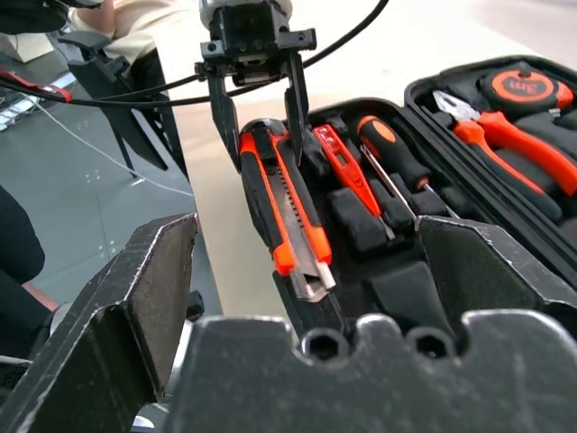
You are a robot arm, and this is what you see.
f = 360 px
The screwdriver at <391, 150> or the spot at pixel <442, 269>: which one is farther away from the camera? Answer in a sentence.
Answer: From the camera's viewpoint, the farther of the screwdriver at <391, 150> and the spot at pixel <442, 269> is the screwdriver at <391, 150>.
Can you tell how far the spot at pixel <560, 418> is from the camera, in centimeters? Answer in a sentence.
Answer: The spot at pixel <560, 418> appears at a camera distance of 4.1 centimeters.
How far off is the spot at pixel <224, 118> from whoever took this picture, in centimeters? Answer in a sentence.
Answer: In this image, the depth of the spot at pixel <224, 118> is roughly 23.3 centimeters.
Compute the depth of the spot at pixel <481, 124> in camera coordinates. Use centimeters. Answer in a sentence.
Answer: The estimated depth of the spot at pixel <481, 124> from the camera is 27.2 centimeters.
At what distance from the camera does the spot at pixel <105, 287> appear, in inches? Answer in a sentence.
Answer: Seen from the camera, the spot at pixel <105, 287> lies at a depth of 2.4 inches.
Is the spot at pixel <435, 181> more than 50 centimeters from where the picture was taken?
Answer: No.
